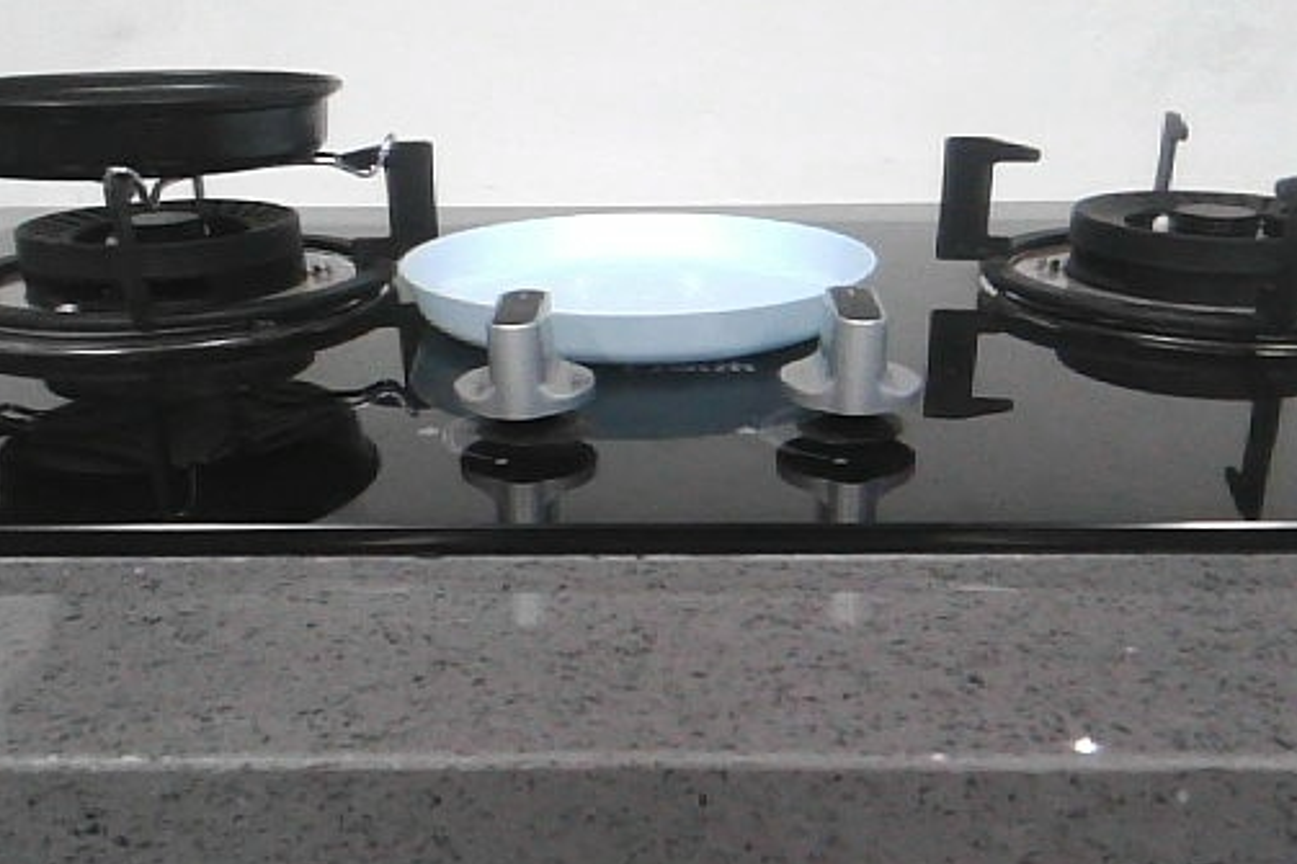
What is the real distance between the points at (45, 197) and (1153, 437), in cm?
72.9
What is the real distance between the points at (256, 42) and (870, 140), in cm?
37.4
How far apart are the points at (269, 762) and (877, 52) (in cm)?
64.7
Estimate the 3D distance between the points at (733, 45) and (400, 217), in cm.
30.3
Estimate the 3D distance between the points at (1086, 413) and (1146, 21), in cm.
23.8
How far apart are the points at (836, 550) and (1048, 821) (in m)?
0.095
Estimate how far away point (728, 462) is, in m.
0.853
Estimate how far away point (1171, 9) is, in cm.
74.3
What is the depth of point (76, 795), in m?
0.238
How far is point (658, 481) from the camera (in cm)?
85.9
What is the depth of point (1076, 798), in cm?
23.4
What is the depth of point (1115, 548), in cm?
31.1
